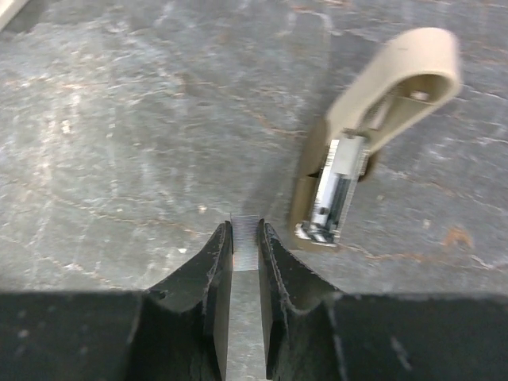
Query: How far is the stapler at column 359, row 152 in front of your fingers, counting only the direction they point (inches)? Digits only.
Result: 1.0
Query: Should the end effector go left or right so it's aligned with the stapler at column 359, row 152?
Result: right
